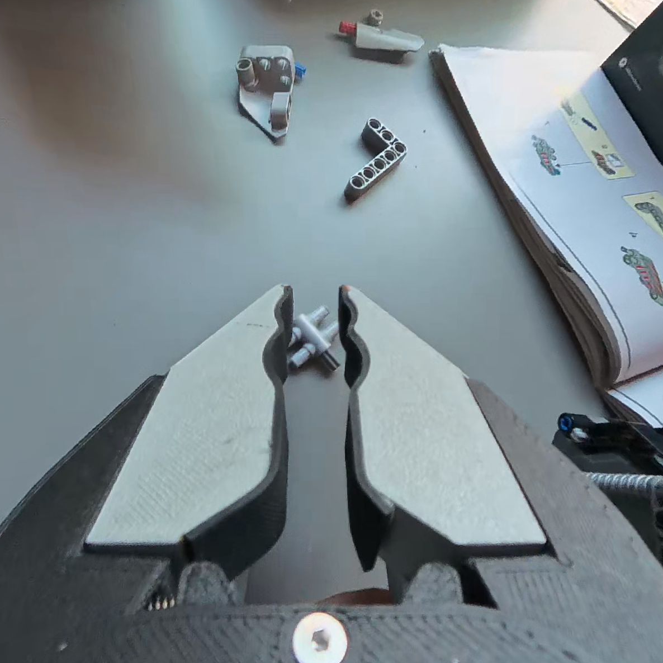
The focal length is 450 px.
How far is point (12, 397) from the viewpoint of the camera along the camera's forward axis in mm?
134

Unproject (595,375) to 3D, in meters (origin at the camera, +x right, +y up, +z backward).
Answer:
(0.116, -0.020, -0.203)

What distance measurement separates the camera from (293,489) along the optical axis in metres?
0.150

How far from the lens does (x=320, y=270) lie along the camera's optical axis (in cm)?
18.3

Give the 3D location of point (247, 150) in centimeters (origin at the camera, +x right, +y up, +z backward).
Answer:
(-3.6, 7.7, -19.2)

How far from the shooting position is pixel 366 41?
0.230 m

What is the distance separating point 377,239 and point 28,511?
161mm

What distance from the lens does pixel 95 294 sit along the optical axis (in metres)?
0.152

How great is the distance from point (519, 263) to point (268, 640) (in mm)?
204

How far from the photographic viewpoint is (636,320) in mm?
198

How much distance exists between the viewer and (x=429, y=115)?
234 mm

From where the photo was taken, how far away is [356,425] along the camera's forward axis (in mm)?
85

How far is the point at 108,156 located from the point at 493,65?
0.707ft

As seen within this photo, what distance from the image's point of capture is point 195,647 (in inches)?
1.92

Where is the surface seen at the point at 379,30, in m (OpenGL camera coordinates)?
(0.024, 0.154, -0.233)

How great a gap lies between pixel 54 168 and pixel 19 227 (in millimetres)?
27
